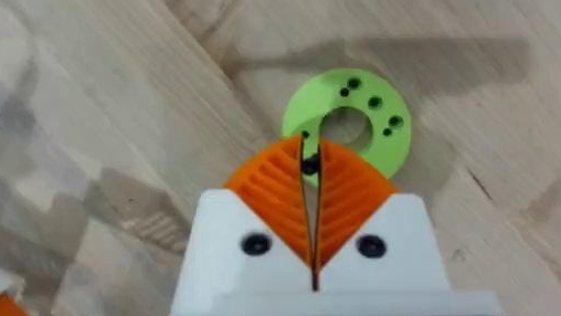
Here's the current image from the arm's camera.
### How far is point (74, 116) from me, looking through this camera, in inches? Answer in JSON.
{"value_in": 12}

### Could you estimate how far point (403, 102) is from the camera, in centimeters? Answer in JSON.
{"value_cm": 26}

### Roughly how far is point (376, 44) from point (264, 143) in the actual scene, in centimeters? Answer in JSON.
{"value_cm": 11}

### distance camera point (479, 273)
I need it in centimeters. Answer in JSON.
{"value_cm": 30}

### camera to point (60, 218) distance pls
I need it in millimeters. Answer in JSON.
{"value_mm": 336}

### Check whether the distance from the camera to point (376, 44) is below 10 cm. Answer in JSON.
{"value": false}

